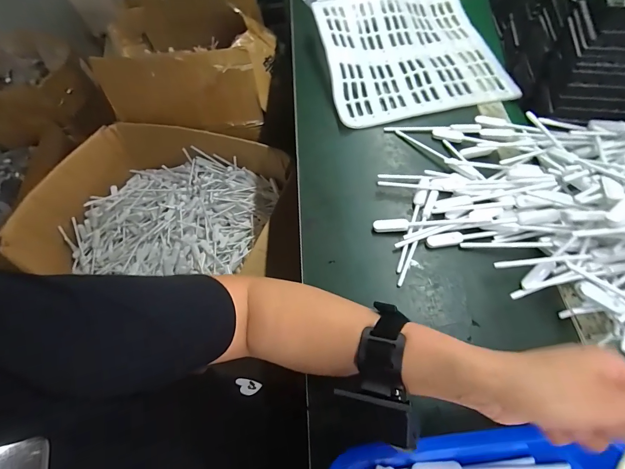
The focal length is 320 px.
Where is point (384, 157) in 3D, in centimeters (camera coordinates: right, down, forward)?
(11.0, -11.6, 47.5)

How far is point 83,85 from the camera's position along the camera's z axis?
107.4cm

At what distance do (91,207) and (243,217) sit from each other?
0.386m

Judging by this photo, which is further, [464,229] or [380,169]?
[380,169]

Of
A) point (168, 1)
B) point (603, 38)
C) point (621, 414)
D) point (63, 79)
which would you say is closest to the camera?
point (621, 414)

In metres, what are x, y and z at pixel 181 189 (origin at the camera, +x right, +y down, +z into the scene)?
(-0.336, -0.117, 0.836)

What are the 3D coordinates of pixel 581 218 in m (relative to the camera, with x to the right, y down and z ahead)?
(0.291, -0.017, 0.328)

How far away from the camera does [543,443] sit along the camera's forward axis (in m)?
0.287

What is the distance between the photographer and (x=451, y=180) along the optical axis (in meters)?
0.425

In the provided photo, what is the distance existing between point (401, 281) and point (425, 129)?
0.257 meters

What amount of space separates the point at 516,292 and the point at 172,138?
80.8 centimetres

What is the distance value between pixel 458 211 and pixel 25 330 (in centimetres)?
41.8

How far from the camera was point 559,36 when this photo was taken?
1.308ft

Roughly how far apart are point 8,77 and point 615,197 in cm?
169.4

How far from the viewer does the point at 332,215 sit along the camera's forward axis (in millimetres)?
436

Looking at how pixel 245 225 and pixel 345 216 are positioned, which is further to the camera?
pixel 245 225

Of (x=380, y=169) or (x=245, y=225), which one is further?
(x=245, y=225)

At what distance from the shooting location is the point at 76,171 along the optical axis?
2.561 ft

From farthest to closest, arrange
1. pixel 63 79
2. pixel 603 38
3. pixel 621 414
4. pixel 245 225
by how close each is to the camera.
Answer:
pixel 63 79 → pixel 245 225 → pixel 603 38 → pixel 621 414

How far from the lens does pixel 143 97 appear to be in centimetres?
77.1

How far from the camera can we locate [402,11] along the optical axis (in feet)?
1.955

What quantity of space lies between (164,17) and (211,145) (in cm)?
45.0

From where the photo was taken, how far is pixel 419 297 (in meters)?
0.372
